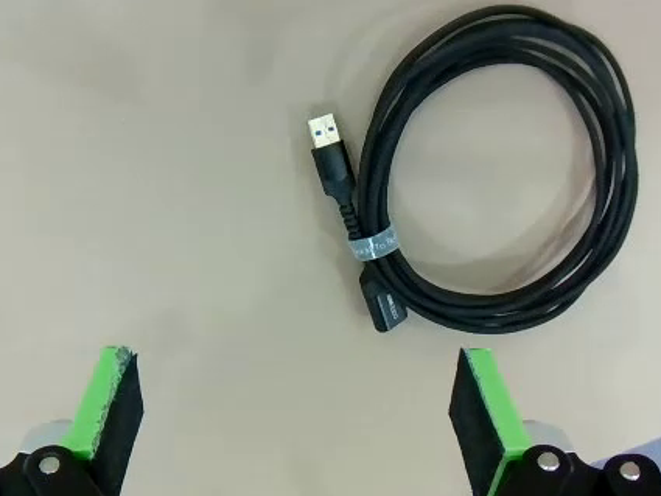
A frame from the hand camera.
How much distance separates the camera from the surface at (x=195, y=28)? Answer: 21.7 centimeters
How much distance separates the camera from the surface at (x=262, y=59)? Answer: 22.7 centimeters
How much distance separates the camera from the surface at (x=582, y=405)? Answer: 33.4 centimeters
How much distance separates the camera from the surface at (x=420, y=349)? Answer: 29.3 centimeters
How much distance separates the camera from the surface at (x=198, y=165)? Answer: 23.9 centimeters
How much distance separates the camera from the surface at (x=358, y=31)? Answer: 22.9 centimeters
